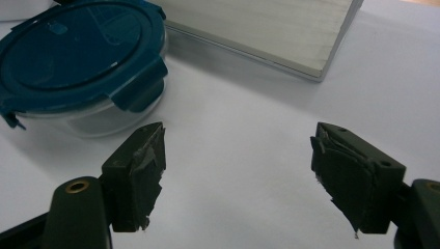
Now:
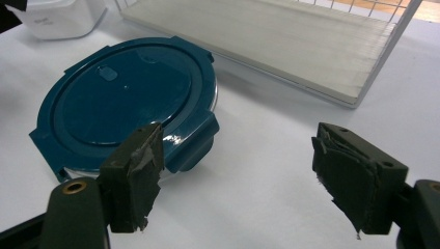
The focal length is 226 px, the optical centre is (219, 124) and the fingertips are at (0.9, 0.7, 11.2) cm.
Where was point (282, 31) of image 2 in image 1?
[249, 8]
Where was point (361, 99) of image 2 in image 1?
[326, 71]
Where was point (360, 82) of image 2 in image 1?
[325, 55]
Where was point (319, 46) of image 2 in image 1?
[286, 22]
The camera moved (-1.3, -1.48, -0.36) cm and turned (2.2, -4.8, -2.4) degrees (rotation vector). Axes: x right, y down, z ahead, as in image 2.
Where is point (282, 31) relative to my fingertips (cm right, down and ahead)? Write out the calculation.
Same point in image 1: (249, 8)
Lens distortion: small
Without the rotation = (249, 8) rotated by (-2.2, 4.8, 2.4) degrees = (272, 19)
Parallax in y = 19 - 31 = -12 px
Pixels from centre = 19 - 124 = -105 px
Depth = (focal length · move down - pixels from centre · move ahead) / parallax = (226 · (-1.48) - (-105) · (-0.36)) / (-12) = (-334.48 - 37.8) / (-12) = -372.28 / (-12) = 31.0 cm
Right of the camera = (x - centre x) · depth / focal length = (282 - 219) · 31.0 / 226 = 8.6 cm
Down from the camera = (y - centre y) · depth / focal length = (31 - 124) · 31.0 / 226 = -12.8 cm
Offset = (right, down, depth) - fingertips = (8.6, -12.8, 31.0) - (0.9, 0.7, 11.2) = (7.7, -13.5, 19.8) cm
If I closed now, would that point be between the fingertips? no
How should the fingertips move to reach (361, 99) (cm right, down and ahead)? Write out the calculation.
Same point in image 1: (326, 71)
Lens distortion: small
Without the rotation = (326, 71) rotated by (-2.2, 4.8, 2.4) degrees = (351, 83)
Parallax in y = 83 - 99 = -16 px
Pixels from centre = 83 - 124 = -41 px
Depth = (focal length · move down - pixels from centre · move ahead) / parallax = (226 · (-1.48) - (-41) · (-0.36)) / (-16) = (-334.48 - 14.76) / (-16) = -349.24 / (-16) = 21.8 cm
Right of the camera = (x - centre x) · depth / focal length = (361 - 219) · 21.8 / 226 = 13.7 cm
Down from the camera = (y - centre y) · depth / focal length = (99 - 124) · 21.8 / 226 = -2.4 cm
Offset = (right, down, depth) - fingertips = (13.7, -2.4, 21.8) - (0.9, 0.7, 11.2) = (12.8, -3.1, 10.6) cm
If I closed now, would that point be between the fingertips? no
